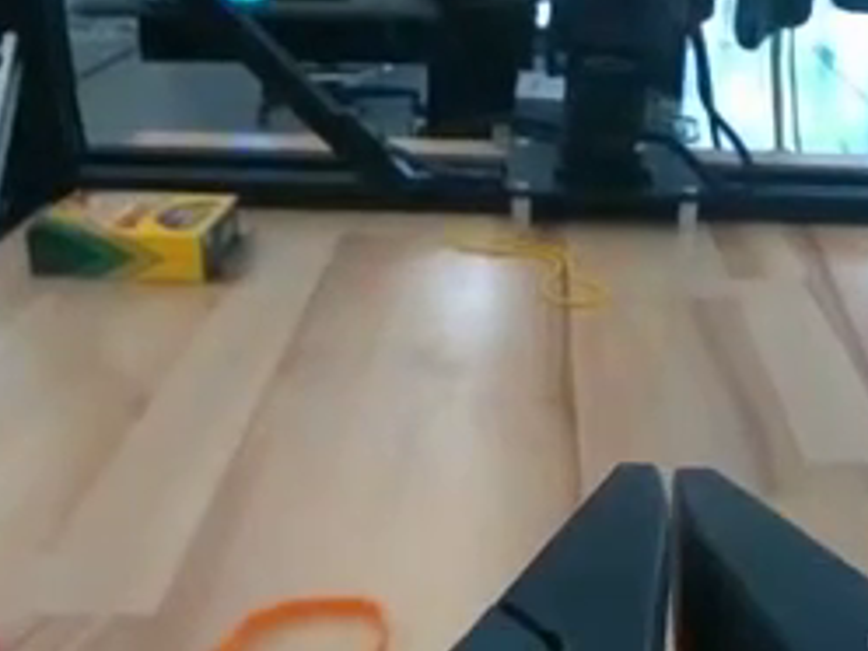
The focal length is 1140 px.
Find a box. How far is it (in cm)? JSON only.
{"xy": [99, 236], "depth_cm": 61.3}
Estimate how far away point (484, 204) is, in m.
0.746
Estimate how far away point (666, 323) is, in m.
0.594
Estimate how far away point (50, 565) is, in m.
0.383
